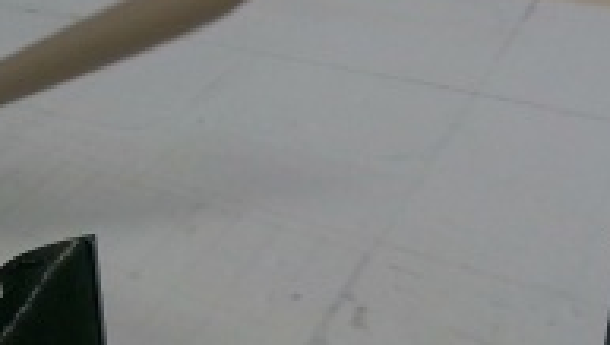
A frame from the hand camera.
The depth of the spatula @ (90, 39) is 24.4 cm.
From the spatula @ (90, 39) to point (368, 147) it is 13.7 cm.
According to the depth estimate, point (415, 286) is 25.0 cm from the camera.
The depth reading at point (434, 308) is 24.1 cm.
